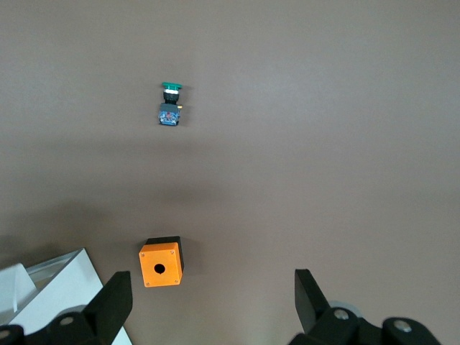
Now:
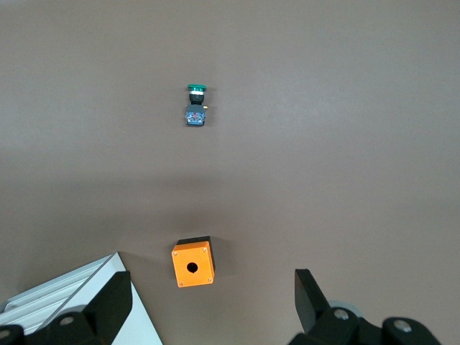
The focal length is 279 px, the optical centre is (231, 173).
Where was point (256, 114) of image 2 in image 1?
[232, 117]
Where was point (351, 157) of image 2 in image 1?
[324, 166]
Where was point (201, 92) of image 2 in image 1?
[176, 91]
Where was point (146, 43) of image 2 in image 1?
[119, 33]
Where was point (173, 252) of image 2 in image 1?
[141, 253]
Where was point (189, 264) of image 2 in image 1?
[156, 266]
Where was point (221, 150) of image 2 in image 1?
[195, 151]
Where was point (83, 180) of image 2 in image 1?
[48, 174]
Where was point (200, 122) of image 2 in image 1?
[174, 122]
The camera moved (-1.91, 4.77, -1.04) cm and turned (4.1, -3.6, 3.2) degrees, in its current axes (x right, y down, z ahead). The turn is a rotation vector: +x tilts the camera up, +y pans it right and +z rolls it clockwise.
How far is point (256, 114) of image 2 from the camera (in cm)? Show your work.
Same point in image 1: (232, 117)
Lens distortion: small
With the camera's turn undone = (232, 117) rotated by (-4.1, 3.6, -3.2) degrees = (247, 137)
Disparity in y = 137 - 114 = 23 px
Pixels from centre = 137 - 173 = -36 px
Depth = (focal length · move down - pixels from centre · move ahead) / disparity = (279 · 4.77 - (-36) · (-1.04)) / 23 = (1330.83 - 37.44) / 23 = 1293.39 / 23 = 56.2 cm
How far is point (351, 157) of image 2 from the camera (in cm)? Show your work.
Same point in image 1: (324, 166)
Lens distortion: small
With the camera's turn undone = (324, 166) rotated by (-4.1, 3.6, -3.2) degrees = (344, 180)
Disparity in y = 180 - 157 = 23 px
Pixels from centre = 180 - 173 = 7 px
Depth = (focal length · move down - pixels from centre · move ahead) / disparity = (279 · 4.77 - 7 · (-1.04)) / 23 = (1330.83 - (-7.28)) / 23 = 1338.11 / 23 = 58.2 cm
